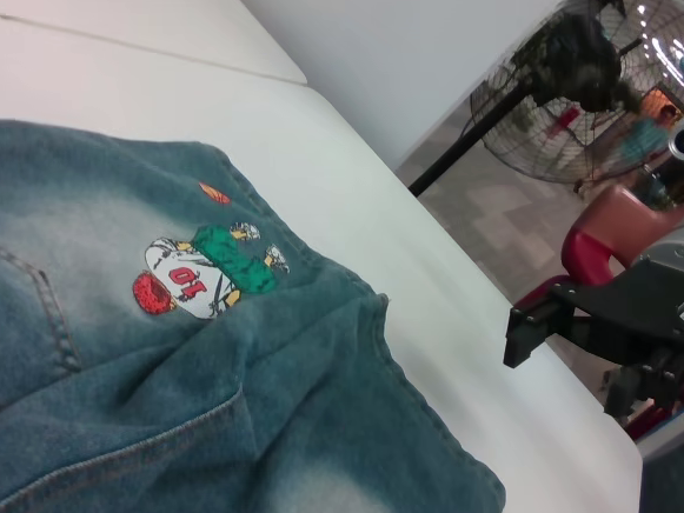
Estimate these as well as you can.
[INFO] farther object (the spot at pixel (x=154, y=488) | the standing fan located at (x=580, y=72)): the standing fan located at (x=580, y=72)
